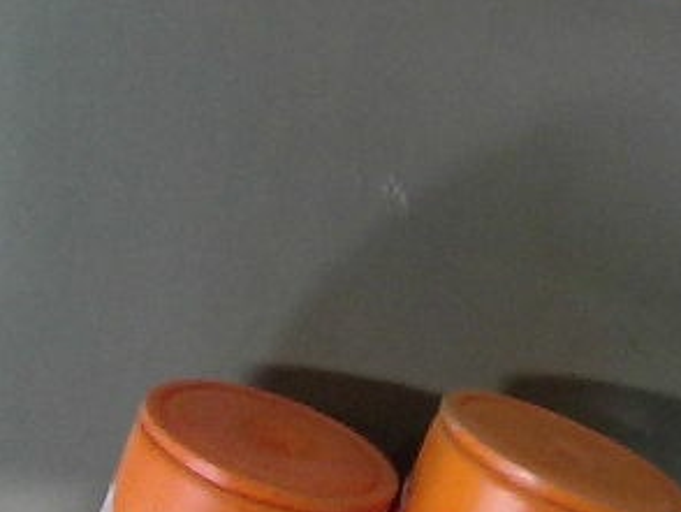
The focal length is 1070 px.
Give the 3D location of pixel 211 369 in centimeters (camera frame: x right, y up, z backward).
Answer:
(-2.4, -2.1, -20.4)

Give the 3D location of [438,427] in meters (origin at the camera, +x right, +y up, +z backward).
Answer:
(0.016, -0.028, -0.174)

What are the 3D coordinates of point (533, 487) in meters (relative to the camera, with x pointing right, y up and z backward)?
(0.029, -0.035, -0.158)

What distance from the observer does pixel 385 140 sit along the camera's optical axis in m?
0.19

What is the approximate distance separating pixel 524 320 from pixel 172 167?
71 mm

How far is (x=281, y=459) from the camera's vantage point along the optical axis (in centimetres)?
17.3

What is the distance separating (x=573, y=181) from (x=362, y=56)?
0.145ft

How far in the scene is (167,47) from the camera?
0.640 feet

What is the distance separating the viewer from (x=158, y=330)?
20.3cm

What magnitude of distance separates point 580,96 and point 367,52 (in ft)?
0.13

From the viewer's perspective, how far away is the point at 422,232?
196 mm

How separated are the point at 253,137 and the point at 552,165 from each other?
0.05 metres

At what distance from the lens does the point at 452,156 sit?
0.636 ft

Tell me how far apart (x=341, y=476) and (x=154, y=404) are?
0.03 m

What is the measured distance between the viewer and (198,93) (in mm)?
196

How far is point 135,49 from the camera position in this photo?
19.6 cm

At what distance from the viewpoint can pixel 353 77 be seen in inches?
7.60

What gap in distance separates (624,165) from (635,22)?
25 millimetres
